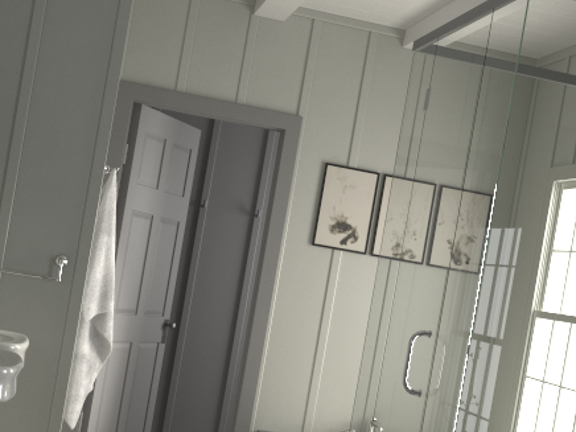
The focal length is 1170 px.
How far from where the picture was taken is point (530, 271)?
363cm

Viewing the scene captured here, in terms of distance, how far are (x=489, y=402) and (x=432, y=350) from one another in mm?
368

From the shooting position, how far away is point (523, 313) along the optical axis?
143 inches

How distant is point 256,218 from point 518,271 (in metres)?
4.18

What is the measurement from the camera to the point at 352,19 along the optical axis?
6.49m

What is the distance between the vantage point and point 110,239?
5.33 meters

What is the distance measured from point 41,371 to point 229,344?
8.56ft

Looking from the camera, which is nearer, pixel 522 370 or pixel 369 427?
pixel 522 370

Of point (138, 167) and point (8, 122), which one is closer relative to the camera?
point (8, 122)

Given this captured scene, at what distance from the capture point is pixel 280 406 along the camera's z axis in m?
6.39

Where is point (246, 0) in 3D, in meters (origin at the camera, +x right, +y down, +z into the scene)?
(-0.22, -1.15, 6.38)

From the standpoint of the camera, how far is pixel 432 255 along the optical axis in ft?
13.4

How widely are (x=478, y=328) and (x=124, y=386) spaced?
3.40m

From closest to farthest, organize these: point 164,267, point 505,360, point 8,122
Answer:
point 505,360 → point 8,122 → point 164,267

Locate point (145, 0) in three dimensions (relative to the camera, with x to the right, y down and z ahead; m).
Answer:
(-0.75, -1.14, 6.30)

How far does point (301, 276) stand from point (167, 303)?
0.97 m

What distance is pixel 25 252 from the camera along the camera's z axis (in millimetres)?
5147

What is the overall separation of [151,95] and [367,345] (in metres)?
2.21

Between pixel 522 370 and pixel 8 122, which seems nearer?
pixel 522 370

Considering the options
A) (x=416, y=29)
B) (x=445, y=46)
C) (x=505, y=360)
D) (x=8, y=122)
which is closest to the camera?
(x=505, y=360)

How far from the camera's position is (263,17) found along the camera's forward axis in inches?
253

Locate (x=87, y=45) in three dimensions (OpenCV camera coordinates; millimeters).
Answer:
(-879, -747, 5218)

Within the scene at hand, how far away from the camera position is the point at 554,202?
3646 mm
